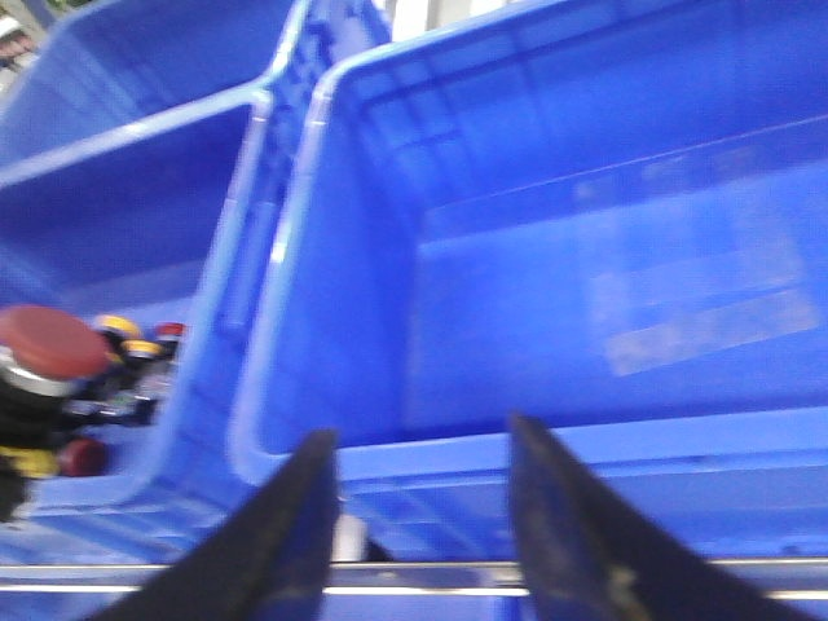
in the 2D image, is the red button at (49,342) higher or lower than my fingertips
higher
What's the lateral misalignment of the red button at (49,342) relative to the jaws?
left 132 mm
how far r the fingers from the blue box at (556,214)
around 436 mm
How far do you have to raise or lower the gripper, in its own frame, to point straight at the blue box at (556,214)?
down 50 mm
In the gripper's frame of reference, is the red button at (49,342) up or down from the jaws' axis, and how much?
down 25 mm
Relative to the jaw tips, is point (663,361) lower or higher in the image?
higher
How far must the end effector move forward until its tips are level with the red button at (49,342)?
around 109 mm
